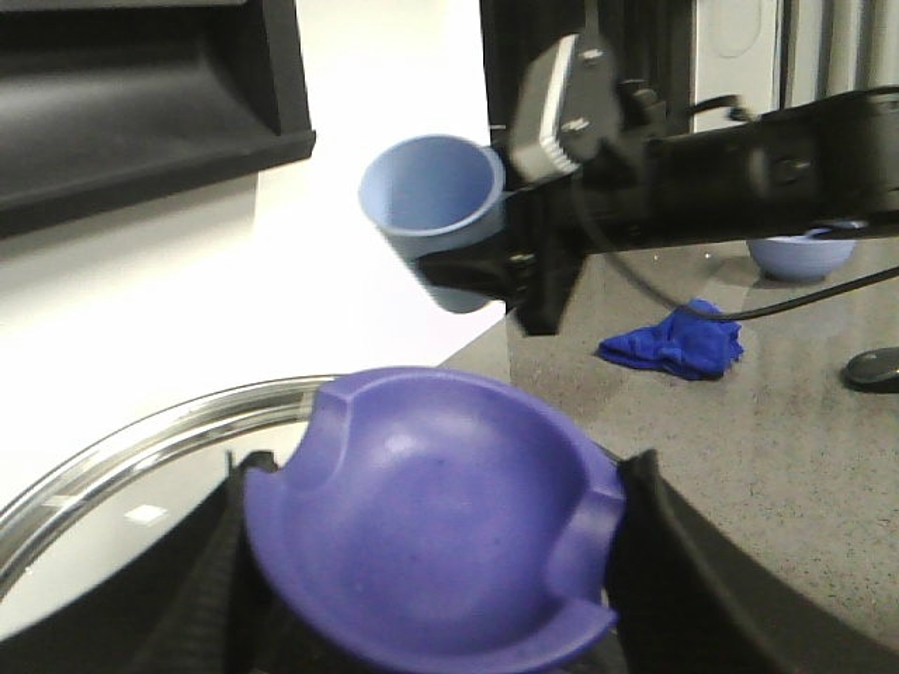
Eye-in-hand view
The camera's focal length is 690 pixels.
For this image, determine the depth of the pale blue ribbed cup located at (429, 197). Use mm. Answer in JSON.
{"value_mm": 427}
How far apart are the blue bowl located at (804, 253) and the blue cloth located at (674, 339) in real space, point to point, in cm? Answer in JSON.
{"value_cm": 28.1}
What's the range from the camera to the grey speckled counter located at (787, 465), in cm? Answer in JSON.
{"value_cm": 62.5}
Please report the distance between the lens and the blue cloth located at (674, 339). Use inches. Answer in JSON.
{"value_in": 32.4}
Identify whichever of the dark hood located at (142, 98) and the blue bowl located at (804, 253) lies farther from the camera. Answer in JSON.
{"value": "blue bowl"}
